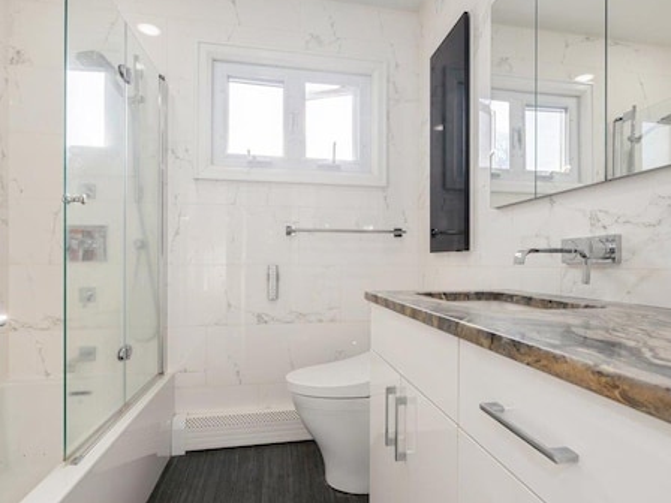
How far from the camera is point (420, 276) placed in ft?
7.79

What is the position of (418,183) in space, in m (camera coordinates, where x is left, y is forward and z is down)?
(-0.50, 2.40, -0.40)

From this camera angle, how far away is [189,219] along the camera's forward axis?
2.17 meters

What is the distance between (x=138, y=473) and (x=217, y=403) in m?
0.65

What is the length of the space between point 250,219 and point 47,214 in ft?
3.21

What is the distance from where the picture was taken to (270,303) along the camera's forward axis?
2.23m

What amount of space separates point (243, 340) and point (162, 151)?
1.08m

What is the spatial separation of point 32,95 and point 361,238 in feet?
5.93

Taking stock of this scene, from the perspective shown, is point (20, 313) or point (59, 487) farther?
point (20, 313)

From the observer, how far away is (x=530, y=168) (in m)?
1.44

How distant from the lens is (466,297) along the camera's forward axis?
140cm

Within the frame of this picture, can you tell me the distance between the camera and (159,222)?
2.09 metres

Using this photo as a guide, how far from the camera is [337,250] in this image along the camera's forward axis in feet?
7.54

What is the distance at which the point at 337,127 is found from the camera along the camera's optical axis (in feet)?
7.82

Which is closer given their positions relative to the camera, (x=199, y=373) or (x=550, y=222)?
(x=550, y=222)

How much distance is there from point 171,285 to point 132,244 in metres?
0.42

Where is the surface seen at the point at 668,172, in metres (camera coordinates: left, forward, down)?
(-0.78, 0.92, -0.18)

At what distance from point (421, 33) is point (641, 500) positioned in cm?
256

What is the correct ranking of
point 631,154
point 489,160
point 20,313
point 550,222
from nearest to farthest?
1. point 631,154
2. point 550,222
3. point 489,160
4. point 20,313

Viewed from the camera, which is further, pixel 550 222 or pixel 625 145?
pixel 550 222

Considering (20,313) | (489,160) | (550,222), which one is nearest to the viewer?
(550,222)

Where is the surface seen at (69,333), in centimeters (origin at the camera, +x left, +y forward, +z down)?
(82, 127, 25)

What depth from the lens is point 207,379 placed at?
2.15m
